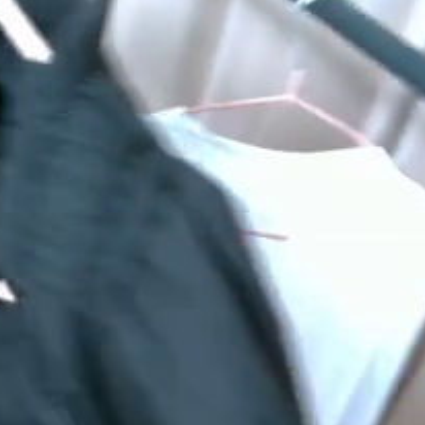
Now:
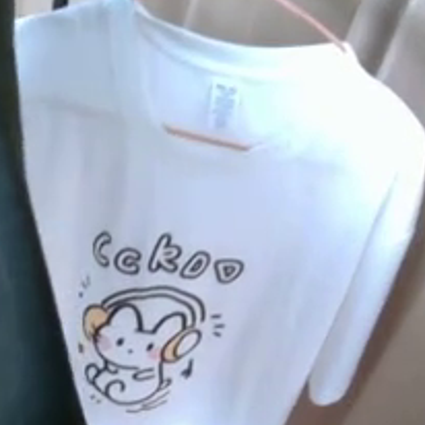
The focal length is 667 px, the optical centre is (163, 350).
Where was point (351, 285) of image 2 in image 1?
[376, 349]
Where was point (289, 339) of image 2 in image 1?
[317, 396]
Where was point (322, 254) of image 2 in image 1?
[350, 323]
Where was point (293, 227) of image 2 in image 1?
[324, 300]
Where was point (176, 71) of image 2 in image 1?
[221, 172]
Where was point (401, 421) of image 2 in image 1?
out of view
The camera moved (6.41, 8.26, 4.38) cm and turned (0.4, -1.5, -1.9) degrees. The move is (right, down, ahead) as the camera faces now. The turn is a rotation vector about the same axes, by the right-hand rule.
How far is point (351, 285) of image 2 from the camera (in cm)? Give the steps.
Match in image 1: (376, 349)
Lens distortion: small
Without the rotation = (376, 349) rotated by (-0.4, 1.5, 1.9) degrees = (395, 361)
Disparity in y = 361 - 285 = 76 px
Pixels from centre = 361 - 350 = 11 px
Depth = (focal length * move down - pixels from centre * move ahead) / disparity = (667 * 8.26 - 11 * 4.38) / 76 = (5509.42 - 48.18) / 76 = 5461.24 / 76 = 71.9 cm
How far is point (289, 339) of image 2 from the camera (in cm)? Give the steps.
Match in image 1: (317, 396)
Lens distortion: small
Without the rotation = (317, 396) rotated by (-0.4, 1.5, 1.9) degrees = (334, 406)
Disparity in y = 406 - 339 = 67 px
Pixels from centre = 406 - 350 = 56 px
Depth = (focal length * move down - pixels from centre * move ahead) / disparity = (667 * 8.26 - 56 * 4.38) / 67 = (5509.42 - 245.28) / 67 = 5264.14 / 67 = 78.6 cm
